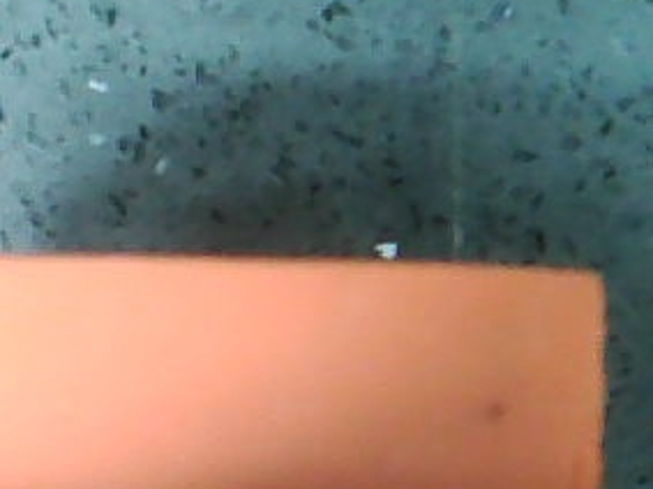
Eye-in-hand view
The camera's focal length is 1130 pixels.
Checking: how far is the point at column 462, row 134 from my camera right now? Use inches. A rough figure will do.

7

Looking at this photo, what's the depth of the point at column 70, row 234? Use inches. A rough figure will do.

6

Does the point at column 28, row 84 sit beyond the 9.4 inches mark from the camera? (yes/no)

No.

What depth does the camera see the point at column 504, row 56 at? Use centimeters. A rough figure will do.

17

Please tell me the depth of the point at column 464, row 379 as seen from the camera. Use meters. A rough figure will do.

0.09

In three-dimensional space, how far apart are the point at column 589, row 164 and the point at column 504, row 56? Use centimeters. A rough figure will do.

2

